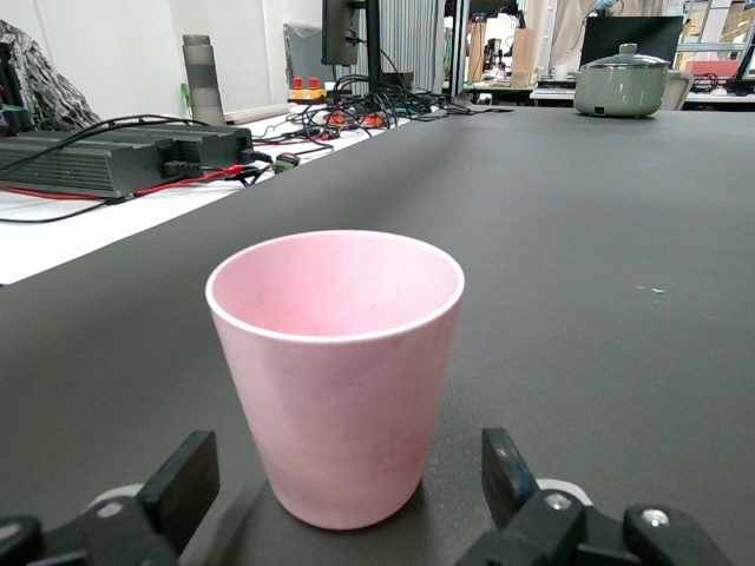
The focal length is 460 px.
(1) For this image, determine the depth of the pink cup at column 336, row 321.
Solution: Maybe 0.18 meters.
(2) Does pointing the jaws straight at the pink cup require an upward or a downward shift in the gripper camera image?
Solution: Up from the camera's view.
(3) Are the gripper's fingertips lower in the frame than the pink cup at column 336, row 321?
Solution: Yes.
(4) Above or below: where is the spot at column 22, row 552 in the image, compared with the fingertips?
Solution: The spot at column 22, row 552 appears below the fingertips in the image.
